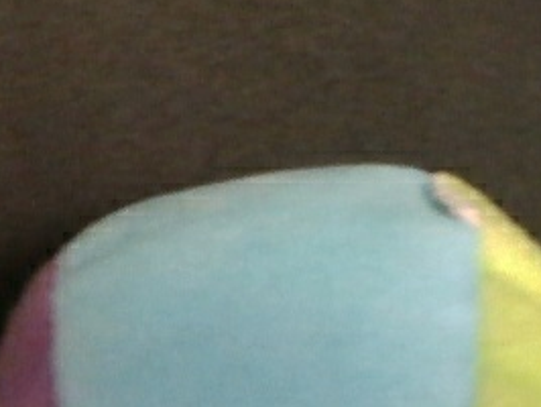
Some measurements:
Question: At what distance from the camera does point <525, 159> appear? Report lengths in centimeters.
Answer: approximately 22.8 centimeters

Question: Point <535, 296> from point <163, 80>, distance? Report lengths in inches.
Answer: approximately 3.9 inches

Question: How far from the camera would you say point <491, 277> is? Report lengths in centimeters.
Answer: approximately 15.2 centimeters

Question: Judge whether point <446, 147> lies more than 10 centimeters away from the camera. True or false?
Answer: true

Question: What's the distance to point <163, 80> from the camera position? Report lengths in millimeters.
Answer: approximately 231 millimeters

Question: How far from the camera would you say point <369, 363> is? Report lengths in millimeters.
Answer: approximately 138 millimeters

